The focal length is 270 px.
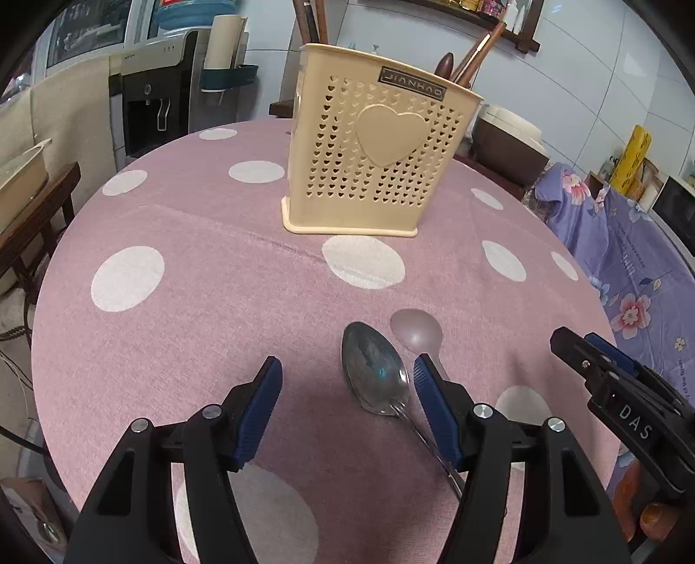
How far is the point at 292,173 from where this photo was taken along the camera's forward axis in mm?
186

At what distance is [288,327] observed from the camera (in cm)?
15.9

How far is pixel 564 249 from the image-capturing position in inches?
15.45

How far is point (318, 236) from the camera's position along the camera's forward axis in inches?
8.88

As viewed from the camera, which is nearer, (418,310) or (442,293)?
(418,310)

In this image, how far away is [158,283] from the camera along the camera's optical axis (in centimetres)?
15.4

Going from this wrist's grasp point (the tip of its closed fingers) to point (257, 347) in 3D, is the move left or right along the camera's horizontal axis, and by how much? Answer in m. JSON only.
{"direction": "left", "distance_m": 0.052}

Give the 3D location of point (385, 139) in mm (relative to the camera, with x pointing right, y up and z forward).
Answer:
(28, 110, 170)

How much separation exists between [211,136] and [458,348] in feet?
1.56

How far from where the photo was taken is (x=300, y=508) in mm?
92

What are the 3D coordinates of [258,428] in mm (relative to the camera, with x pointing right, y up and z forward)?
(-31, -48, 80)

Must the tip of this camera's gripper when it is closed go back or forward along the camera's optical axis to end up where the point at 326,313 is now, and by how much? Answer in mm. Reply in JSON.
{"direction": "forward", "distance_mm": 43}

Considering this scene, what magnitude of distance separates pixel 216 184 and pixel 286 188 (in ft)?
0.27

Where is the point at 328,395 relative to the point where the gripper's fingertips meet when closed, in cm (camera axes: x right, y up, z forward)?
(-1.0, -2.2, 0.6)

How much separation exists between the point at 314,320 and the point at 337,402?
55mm

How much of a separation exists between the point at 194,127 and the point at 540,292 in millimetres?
878

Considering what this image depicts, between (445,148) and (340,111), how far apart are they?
9.2 cm

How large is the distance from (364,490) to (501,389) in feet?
0.39

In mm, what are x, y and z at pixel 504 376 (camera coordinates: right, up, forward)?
(117, -64, 168)

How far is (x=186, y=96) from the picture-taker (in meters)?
0.46

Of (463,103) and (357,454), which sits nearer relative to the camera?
(357,454)

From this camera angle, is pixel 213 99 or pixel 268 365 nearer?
pixel 268 365

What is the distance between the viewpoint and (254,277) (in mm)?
179

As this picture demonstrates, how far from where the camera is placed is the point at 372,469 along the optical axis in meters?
0.11

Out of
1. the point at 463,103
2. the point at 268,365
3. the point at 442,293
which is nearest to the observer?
the point at 268,365

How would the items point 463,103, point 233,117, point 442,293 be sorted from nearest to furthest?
point 463,103 → point 442,293 → point 233,117

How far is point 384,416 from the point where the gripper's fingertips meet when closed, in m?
0.04
